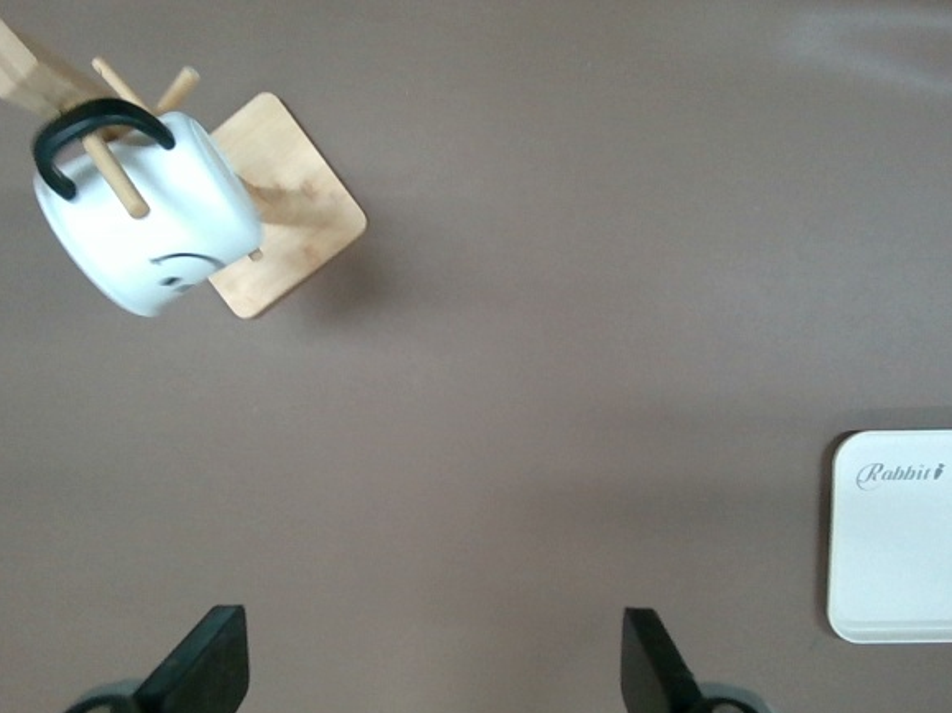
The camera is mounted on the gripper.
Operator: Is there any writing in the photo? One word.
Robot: Yes
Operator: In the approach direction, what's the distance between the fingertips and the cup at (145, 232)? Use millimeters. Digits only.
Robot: 176
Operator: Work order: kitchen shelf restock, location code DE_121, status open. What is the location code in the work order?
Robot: The location code is DE_121.
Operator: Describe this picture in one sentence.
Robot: A white mug with a black handle hangs on a wooden stand over a brownish-grey surface, with a white rounded object marked "Rabbit" at the right and two dark gripper fingers at the bottom.
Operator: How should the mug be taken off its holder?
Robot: Slide it gently off the peg.
